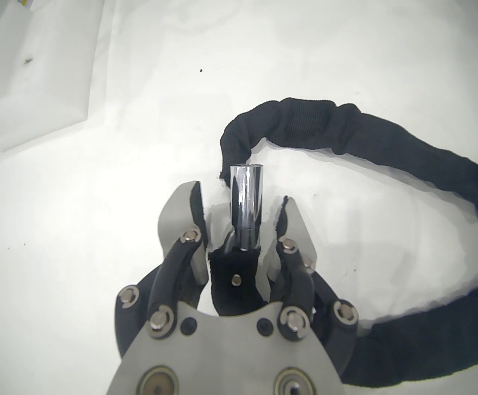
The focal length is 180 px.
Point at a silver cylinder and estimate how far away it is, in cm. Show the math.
Pixel: (246, 177)
Opposite edges: (246, 165), (246, 250)
Span in pixels = 250 - 165 = 85 px
Physical span ≈ 4.8 cm
Distance from the camera = focal length · physical span / span in pixels = 180 · 4.8 / 85 = 10.2 cm
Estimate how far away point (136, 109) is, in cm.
17.3
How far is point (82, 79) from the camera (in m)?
0.19
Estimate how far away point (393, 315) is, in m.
0.10
